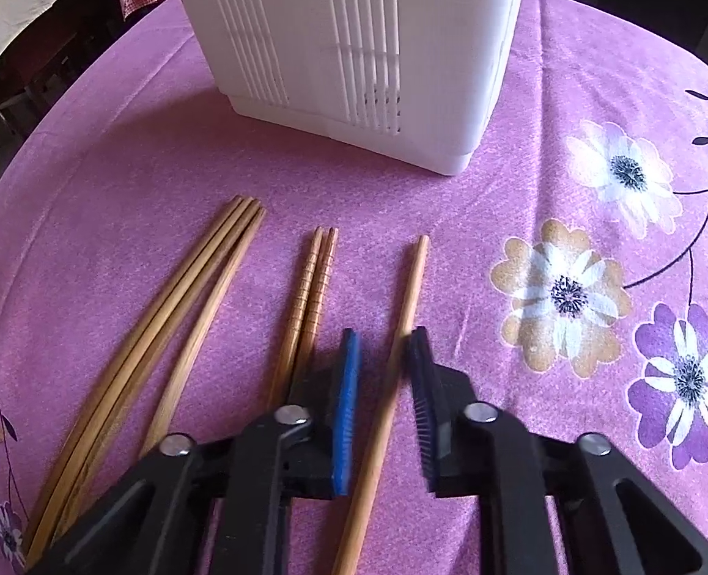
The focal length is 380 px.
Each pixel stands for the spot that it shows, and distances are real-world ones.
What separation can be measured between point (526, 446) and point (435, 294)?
2.99 inches

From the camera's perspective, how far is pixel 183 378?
0.13 metres

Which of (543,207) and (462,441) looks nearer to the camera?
(462,441)

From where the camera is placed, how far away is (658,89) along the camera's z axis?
17.3 centimetres

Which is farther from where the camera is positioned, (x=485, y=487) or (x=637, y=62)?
(x=637, y=62)

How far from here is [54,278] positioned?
160mm

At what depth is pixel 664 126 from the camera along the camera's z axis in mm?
159

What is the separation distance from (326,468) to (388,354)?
6.4cm

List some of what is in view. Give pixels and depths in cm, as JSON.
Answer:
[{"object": "lone chopstick", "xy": [409, 291], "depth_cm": 13.7}, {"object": "holder", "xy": [345, 3], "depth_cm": 9.4}, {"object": "purple flowered cloth", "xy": [596, 278], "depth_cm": 13.2}]

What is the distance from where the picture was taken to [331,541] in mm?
108

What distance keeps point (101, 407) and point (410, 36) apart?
18.5 cm

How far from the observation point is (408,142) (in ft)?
0.48

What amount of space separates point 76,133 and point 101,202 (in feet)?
0.32

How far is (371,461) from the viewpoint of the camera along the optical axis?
116 millimetres

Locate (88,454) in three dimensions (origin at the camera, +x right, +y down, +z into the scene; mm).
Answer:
(-117, 76, 123)

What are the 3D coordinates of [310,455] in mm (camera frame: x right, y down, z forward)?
(-10, 36, 75)

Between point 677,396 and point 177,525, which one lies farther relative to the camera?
point 677,396

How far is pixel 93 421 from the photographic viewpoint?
128 millimetres
